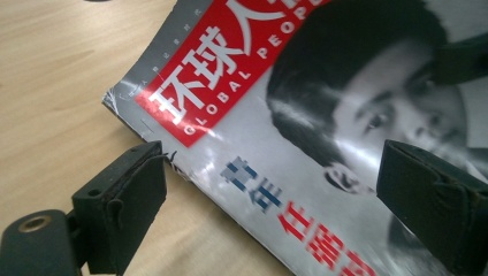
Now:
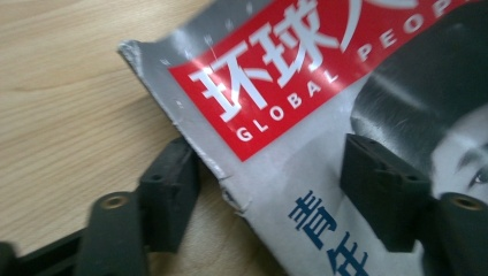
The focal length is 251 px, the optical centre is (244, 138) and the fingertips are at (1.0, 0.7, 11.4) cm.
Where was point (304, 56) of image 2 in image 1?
[222, 64]
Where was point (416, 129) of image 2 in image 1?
[316, 98]
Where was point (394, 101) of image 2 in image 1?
[295, 82]
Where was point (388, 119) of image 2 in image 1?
[294, 95]
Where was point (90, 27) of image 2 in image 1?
[97, 68]
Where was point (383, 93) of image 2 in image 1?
[285, 78]
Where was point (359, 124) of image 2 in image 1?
[273, 104]
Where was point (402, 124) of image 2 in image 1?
[305, 97]
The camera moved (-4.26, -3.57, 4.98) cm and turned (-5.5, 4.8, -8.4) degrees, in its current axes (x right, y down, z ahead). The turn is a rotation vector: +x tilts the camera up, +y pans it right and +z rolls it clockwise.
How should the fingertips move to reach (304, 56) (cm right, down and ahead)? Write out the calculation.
In image 1: (222, 64)
Lens distortion: small
Corrected for the turn = (222, 64) rotated by (5.5, -4.8, 8.4) degrees = (213, 32)
Disparity in x = 213 − 304 = -91 px
Pixels from centre = 213 − 244 = -31 px
Depth = (focal length × move right − pixels from centre × move ahead) ÷ disparity = (251 × (-4.26) − (-31) × 4.98) ÷ (-91) = (-1069.26 − (-154.38)) ÷ (-91) = -914.88 ÷ (-91) = 10.1 cm
Right of the camera = (x − centre x) × depth ÷ focal length = (304 − 244) × 10.1 ÷ 251 = 2.4 cm
Down from the camera = (y − centre y) × depth ÷ focal length = (56 − 138) × 10.1 ÷ 251 = -3.3 cm
Offset = (right, down, depth) − fingertips = (2.4, -3.3, 10.1) − (1.0, 0.7, 11.4) = (1.4, -4.0, -1.3) cm
If I closed now, would that point be between the fingertips? no
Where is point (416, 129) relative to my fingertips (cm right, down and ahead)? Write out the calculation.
In image 1: (316, 98)
Lens distortion: small
Corrected for the turn = (316, 98) rotated by (5.5, -4.8, 8.4) degrees = (302, 84)
Disparity in x = 302 − 416 = -114 px
Pixels from centre = 302 − 244 = 58 px
Depth = (focal length × move right − pixels from centre × move ahead) ÷ disparity = (251 × (-4.26) − 58 × 4.98) ÷ (-114) = (-1069.26 − 288.84) ÷ (-114) = -1358.1 ÷ (-114) = 11.9 cm
Right of the camera = (x − centre x) × depth ÷ focal length = (416 − 244) × 11.9 ÷ 251 = 8.2 cm
Down from the camera = (y − centre y) × depth ÷ focal length = (129 − 138) × 11.9 ÷ 251 = -0.4 cm
Offset = (right, down, depth) − fingertips = (8.2, -0.4, 11.9) − (1.0, 0.7, 11.4) = (7.2, -1.1, 0.5) cm
If I closed now, would that point be between the fingertips? no
